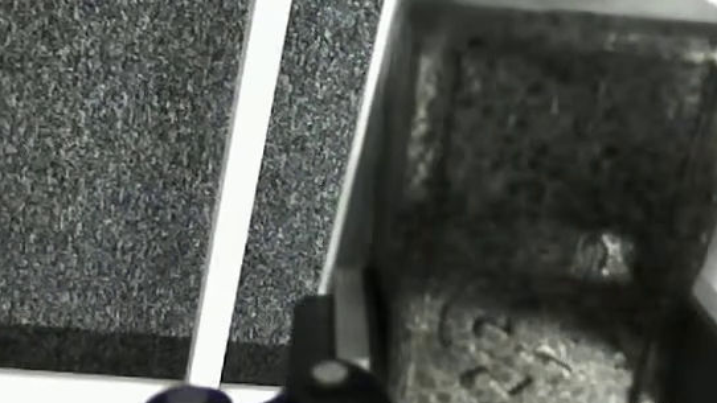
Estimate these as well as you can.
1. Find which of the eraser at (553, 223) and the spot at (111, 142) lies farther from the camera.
spot at (111, 142)
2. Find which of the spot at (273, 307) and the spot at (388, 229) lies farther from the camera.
spot at (273, 307)
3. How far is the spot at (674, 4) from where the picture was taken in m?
0.146
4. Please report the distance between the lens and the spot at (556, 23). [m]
0.134
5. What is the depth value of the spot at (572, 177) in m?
0.140
